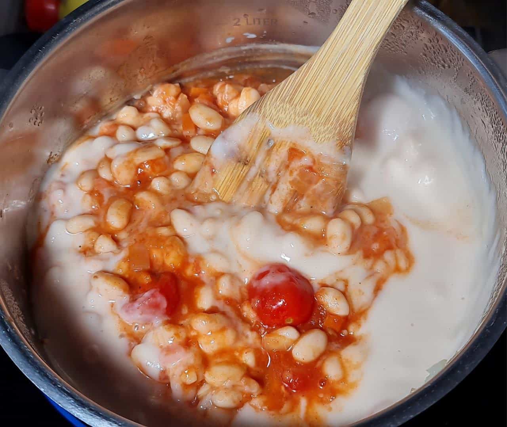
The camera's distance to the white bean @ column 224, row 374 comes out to 0.312 metres.
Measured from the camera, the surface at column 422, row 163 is 0.357 metres away.
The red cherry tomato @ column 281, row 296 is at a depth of 0.320 metres.
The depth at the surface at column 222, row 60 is 0.408 metres.
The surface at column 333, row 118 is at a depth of 0.330 metres.
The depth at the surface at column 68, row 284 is 0.339 metres.
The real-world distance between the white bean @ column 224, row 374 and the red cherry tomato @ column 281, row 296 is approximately 0.036 metres.
